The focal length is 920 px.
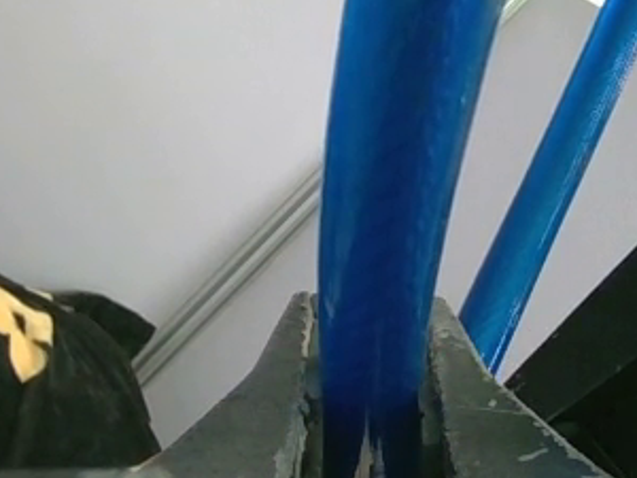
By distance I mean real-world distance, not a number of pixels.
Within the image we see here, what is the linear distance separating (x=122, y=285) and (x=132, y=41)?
31.1 cm

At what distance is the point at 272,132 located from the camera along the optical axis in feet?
3.509

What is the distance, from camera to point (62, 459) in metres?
0.730

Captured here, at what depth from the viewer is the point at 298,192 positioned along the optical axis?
3.807ft

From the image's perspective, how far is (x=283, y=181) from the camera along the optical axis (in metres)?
1.138

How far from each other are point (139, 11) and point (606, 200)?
1.797 feet

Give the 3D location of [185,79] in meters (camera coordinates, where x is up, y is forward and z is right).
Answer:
(0.162, 0.932, -0.133)

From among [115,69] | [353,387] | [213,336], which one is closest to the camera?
[353,387]

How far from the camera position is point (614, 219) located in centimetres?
100.9

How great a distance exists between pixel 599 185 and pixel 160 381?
1.881 feet

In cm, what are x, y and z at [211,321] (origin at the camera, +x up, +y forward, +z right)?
(-10.1, 114.7, -13.0)

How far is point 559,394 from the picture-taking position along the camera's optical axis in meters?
0.220

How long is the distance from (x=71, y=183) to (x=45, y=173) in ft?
0.112

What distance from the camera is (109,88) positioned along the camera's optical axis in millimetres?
878

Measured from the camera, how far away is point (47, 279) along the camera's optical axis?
975 mm

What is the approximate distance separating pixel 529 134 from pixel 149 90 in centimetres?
46.3

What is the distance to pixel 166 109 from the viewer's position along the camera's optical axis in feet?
3.081

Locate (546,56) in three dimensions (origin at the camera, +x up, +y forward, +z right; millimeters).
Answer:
(231, 1133, 288)

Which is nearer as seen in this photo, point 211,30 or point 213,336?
point 211,30

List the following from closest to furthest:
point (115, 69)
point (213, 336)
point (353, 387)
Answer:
point (353, 387) < point (115, 69) < point (213, 336)

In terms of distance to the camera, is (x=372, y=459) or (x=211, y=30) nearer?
(x=372, y=459)

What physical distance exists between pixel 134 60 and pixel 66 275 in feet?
0.833
